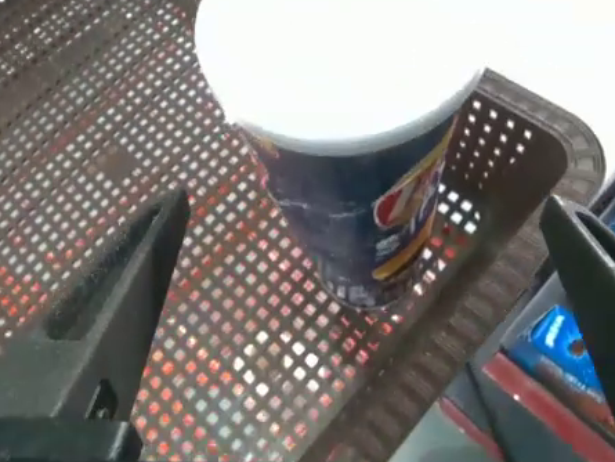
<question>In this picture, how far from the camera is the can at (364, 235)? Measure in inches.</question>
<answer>I'd estimate 5.8 in.</answer>
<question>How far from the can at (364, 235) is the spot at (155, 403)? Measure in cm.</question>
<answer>About 21.4 cm apart.</answer>
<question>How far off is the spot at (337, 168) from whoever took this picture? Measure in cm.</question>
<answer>Around 10.4 cm.</answer>
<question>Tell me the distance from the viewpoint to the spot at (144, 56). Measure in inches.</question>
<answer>Maybe 15.4 in.</answer>
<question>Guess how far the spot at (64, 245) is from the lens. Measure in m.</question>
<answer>The spot at (64, 245) sits about 0.334 m away.</answer>
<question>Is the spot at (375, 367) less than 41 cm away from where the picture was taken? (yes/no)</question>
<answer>Yes</answer>
